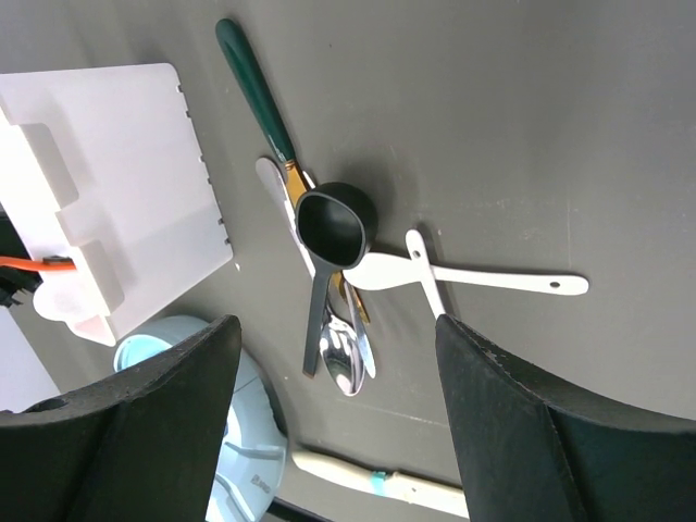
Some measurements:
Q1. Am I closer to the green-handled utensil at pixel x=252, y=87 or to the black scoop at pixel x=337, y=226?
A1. The black scoop.

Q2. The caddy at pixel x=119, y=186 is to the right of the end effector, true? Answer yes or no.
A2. No.

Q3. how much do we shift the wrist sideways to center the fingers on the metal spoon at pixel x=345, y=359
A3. Right 0.2cm.

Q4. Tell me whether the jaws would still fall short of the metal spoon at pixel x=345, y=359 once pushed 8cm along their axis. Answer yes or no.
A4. No.

